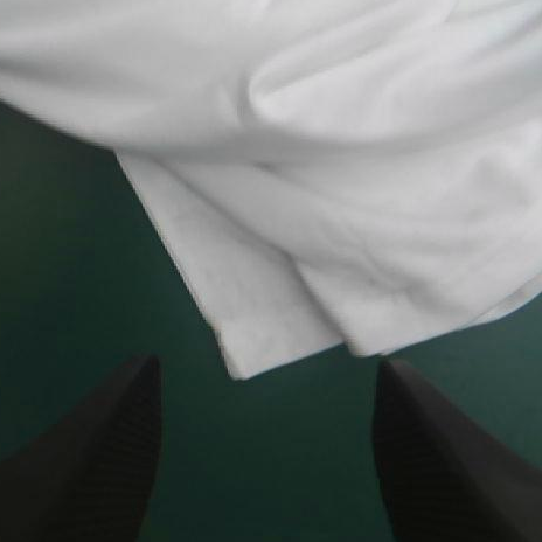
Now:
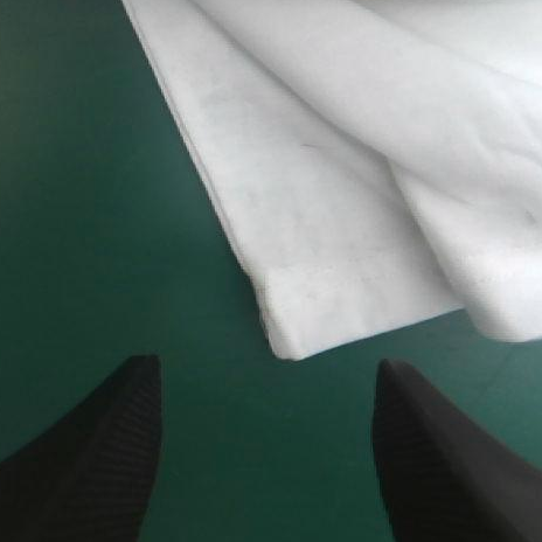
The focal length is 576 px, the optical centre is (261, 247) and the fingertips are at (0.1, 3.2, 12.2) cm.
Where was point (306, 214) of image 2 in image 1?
[245, 284]
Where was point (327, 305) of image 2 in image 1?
[263, 341]
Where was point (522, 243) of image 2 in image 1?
[369, 296]
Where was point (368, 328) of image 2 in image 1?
[291, 356]
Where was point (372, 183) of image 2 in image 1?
[284, 264]
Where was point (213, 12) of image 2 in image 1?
[174, 170]
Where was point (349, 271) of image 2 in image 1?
[276, 319]
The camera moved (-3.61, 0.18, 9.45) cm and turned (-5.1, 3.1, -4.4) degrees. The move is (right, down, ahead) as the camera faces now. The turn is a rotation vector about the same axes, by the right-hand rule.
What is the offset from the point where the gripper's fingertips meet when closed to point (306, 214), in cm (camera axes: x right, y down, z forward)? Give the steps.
Same point in image 1: (245, 284)
Lens distortion: small
Corrected for the turn = (245, 284) rotated by (5.1, -3.1, 4.4) degrees = (213, 230)
Shift in x = 213 − 306 = -93 px
Pixels from centre = 213 − 261 = -48 px
Depth = (focal length × move right − pixels from centre × move ahead) / shift = (576 × (-3.61) − (-48) × 9.45) / (-93) = (-2079.36 − (-453.6)) / (-93) = -1625.76 / (-93) = 17.5 cm
Right of the camera = (x − centre x) × depth / focal length = (306 − 261) × 17.5 / 576 = 1.4 cm
Down from the camera = (y − centre y) × depth / focal length = (214 − 247) × 17.5 / 576 = -1.0 cm
From the fingertips = (right, down, depth) − fingertips = (1.4, -1.0, 17.5) − (0.1, 3.2, 12.2) = (1.3, -4.2, 5.3) cm
Is that point where the fingertips would close? no
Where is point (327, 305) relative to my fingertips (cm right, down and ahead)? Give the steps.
Same point in image 1: (263, 341)
Lens distortion: small
Corrected for the turn = (263, 341) rotated by (5.1, -3.1, 4.4) degrees = (227, 288)
Shift in x = 227 − 327 = -100 px
Pixels from centre = 227 − 261 = -34 px
Depth = (focal length × move right − pixels from centre × move ahead) / shift = (576 × (-3.61) − (-34) × 9.45) / (-100) = (-2079.36 − (-321.3)) / (-100) = -1758.06 / (-100) = 17.6 cm
Right of the camera = (x − centre x) × depth / focal length = (327 − 261) × 17.6 / 576 = 2.0 cm
Down from the camera = (y − centre y) × depth / focal length = (305 − 247) × 17.6 / 576 = 1.8 cm
From the fingertips = (right, down, depth) − fingertips = (2.0, 1.8, 17.6) − (0.1, 3.2, 12.2) = (1.9, -1.4, 5.4) cm
Is that point where the fingertips would close? no
